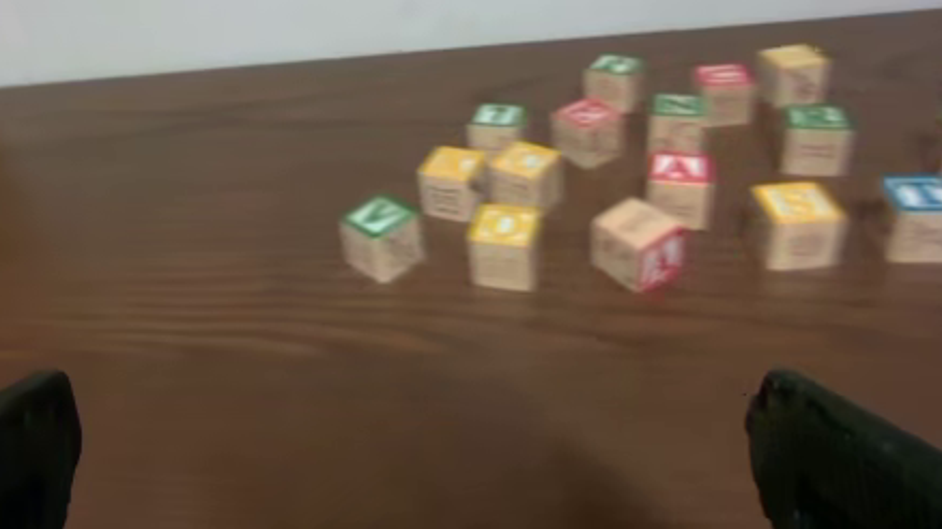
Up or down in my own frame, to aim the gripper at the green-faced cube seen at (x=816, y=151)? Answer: down
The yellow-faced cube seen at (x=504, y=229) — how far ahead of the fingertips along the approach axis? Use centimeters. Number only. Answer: 22.4
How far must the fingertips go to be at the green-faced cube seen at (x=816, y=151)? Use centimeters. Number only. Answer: 37.1
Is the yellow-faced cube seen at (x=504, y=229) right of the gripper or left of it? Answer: right
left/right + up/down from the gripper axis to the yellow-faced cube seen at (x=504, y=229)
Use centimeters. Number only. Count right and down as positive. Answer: [4.8, 10.8]
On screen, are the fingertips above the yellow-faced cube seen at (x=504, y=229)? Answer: no
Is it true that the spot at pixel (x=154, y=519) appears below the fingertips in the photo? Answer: yes
